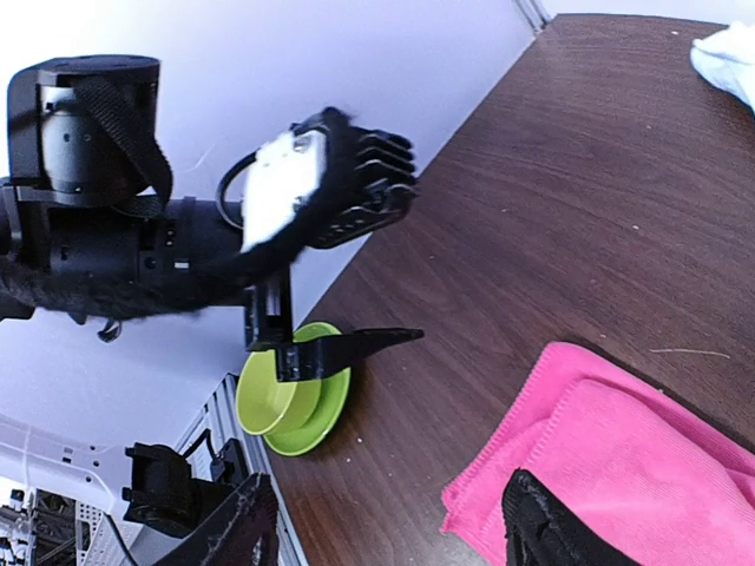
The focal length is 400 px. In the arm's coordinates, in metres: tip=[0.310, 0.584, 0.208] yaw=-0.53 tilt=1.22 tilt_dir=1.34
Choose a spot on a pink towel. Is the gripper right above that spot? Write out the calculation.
Pink towel: pixel (662, 486)
Going straight down, the gripper lands at: (577, 514)
Error right in the picture ≈ 0.058 m
Error up in the picture ≈ -0.001 m
Picture right, in the arm's axes = (cos(yaw), sin(yaw)) = (cos(-0.53), sin(-0.53)) = (0.863, -0.506)
Picture up, in the arm's axes = (-sin(yaw), cos(yaw)) = (0.506, 0.863)
Move = error right * picture right + error up * picture up = 0.058 * (0.863, -0.506) + (-0.001) * (0.506, 0.863) = (0.050, -0.030) m
Target = tip + move = (0.310, 0.584) + (0.050, -0.030) = (0.360, 0.554) m
Distance to move = sqrt(0.050^2 + (-0.030)^2) = 0.058 m
Lined up (within 0.02 m)? 0.058 >= 0.02, so no
